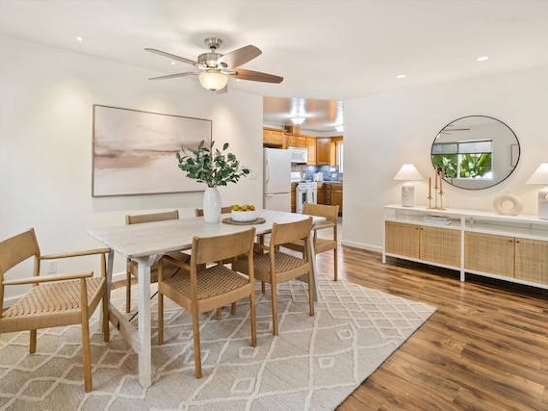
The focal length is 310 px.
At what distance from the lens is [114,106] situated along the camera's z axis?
3.36m

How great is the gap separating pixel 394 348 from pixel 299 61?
2747 mm

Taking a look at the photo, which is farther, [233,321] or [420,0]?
[233,321]

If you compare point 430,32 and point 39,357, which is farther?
point 430,32

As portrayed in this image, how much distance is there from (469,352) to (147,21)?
3.32m

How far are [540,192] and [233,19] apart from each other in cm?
330

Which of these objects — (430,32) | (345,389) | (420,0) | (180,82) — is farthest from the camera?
(180,82)

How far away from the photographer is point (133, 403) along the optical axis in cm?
165

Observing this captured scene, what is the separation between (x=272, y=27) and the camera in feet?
8.10

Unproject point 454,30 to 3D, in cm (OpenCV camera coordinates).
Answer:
(144, -140, 249)

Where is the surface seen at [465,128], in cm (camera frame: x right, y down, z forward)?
(234, -94, 379)

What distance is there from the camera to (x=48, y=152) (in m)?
3.00

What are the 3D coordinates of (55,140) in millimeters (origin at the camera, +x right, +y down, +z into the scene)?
(-2082, -623, 3029)

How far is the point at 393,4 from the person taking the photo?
2.12m

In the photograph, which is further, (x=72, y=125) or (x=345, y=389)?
(x=72, y=125)

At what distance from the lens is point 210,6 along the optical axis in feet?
7.13

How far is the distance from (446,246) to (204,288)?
292 centimetres

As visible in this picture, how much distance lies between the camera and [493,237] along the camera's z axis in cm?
326

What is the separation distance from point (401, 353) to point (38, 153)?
3.49 meters

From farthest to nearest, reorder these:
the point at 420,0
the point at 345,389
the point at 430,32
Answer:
the point at 430,32, the point at 420,0, the point at 345,389

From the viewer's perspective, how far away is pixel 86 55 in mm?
3158

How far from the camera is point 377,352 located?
2101 mm

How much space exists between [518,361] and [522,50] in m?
2.69
